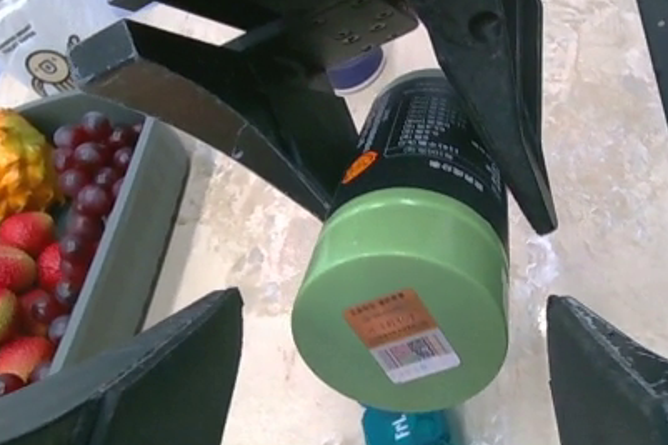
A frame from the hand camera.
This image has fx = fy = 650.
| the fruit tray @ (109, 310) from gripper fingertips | 33.0 cm |
